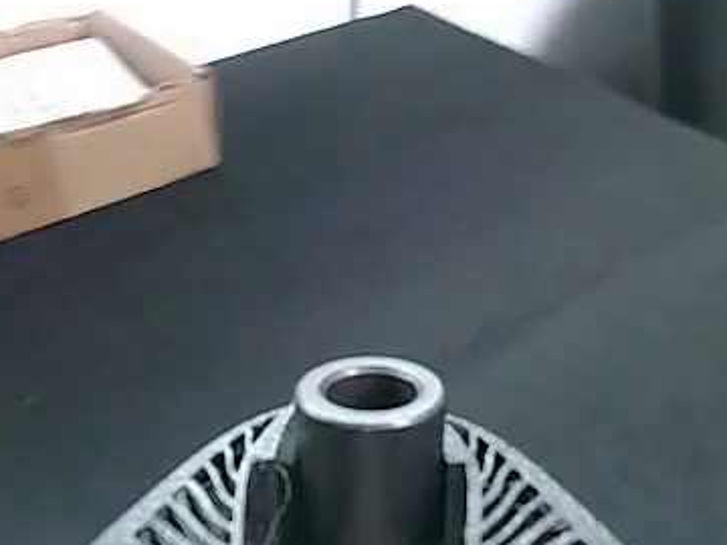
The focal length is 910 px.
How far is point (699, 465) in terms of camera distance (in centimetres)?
32.2

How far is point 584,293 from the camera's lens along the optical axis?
1.328 feet

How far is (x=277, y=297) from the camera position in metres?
0.404

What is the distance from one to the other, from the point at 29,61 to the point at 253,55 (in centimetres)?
16.8

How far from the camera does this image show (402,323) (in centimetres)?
38.9

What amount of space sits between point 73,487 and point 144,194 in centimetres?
19.6

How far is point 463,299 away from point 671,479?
0.122m

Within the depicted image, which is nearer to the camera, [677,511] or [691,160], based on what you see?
[677,511]

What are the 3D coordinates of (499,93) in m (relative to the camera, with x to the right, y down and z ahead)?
(0.086, -0.113, 0.579)

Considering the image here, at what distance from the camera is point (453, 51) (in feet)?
2.085

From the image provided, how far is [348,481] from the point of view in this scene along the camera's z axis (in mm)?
116

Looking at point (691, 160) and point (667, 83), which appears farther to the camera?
point (667, 83)

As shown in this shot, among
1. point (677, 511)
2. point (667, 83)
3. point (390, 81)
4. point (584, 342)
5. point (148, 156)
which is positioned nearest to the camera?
point (677, 511)

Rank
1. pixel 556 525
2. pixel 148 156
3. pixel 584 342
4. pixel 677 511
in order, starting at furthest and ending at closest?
pixel 148 156, pixel 584 342, pixel 677 511, pixel 556 525

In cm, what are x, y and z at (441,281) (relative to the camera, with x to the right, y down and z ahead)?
(3.5, 0.4, 41.4)

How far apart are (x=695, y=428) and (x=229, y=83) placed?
0.375 meters

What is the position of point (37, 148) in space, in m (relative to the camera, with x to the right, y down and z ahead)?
(-0.150, -0.057, 0.429)

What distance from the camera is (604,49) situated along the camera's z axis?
0.980 metres

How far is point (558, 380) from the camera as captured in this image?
1.174 feet

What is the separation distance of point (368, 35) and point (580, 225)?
10.88 inches

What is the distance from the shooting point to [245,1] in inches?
25.09

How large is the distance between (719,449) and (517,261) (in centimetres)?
13.2

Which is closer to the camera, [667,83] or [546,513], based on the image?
[546,513]
